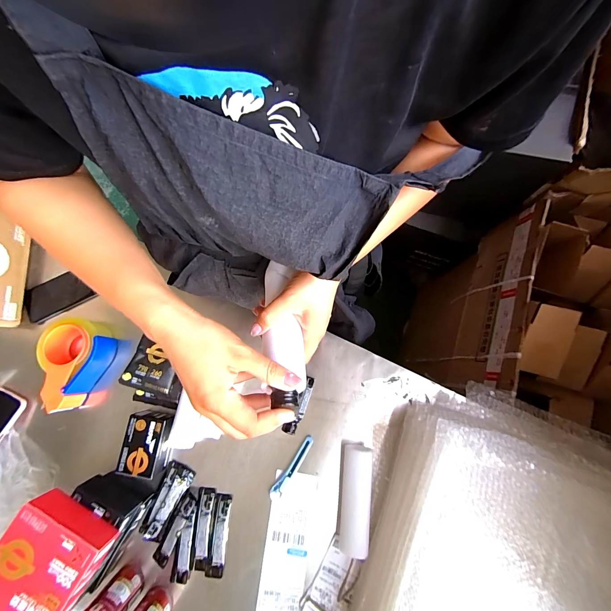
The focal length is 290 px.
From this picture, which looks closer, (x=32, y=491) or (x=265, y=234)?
(x=265, y=234)

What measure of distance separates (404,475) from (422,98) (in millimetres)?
525

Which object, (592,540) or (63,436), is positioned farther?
(63,436)

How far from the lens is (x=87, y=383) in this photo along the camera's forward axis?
0.564 meters

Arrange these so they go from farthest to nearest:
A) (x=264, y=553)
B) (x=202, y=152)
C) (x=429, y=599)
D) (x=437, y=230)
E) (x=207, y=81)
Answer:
(x=437, y=230), (x=264, y=553), (x=429, y=599), (x=202, y=152), (x=207, y=81)

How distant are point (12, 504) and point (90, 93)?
722mm

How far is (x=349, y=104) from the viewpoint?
0.607 ft

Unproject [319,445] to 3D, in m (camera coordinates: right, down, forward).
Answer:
(0.027, 0.267, 0.560)

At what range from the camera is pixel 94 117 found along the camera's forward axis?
17.7 centimetres

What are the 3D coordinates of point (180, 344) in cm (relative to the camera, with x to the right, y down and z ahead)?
(-10.5, 3.3, 24.9)

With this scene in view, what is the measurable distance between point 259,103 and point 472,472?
0.552 metres

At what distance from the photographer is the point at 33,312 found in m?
0.627

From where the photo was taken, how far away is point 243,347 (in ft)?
0.856

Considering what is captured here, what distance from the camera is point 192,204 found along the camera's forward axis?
0.758 ft

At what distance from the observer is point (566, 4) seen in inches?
5.44

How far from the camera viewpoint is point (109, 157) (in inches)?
8.18

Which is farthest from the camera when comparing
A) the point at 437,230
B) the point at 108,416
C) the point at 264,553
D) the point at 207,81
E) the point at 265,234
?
the point at 437,230

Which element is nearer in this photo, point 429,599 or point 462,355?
point 429,599

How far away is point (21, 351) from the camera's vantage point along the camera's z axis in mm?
639

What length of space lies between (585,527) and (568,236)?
0.543 m

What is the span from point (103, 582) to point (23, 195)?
25.46 inches

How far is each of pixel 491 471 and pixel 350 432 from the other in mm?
230

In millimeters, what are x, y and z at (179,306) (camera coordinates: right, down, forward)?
(-111, 1, 261)
